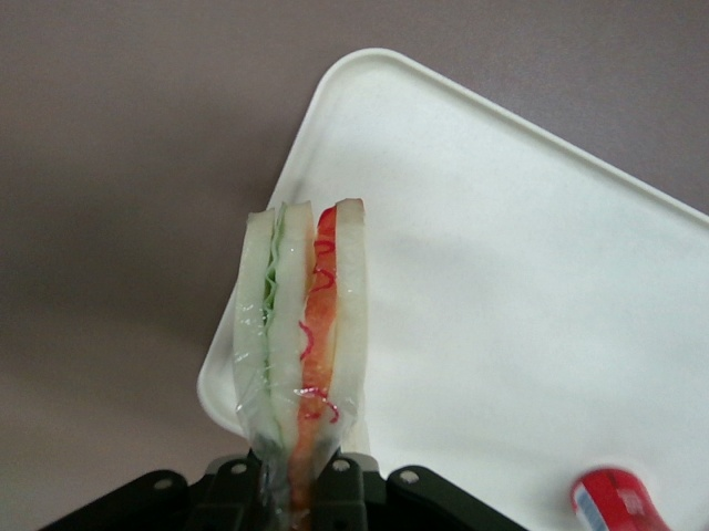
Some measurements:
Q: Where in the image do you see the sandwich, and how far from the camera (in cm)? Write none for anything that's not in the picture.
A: <299, 344>, 13.7 cm
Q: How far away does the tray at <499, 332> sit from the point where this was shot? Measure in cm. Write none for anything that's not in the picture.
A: Roughly 27.5 cm
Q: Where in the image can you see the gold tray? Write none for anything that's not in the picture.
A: none
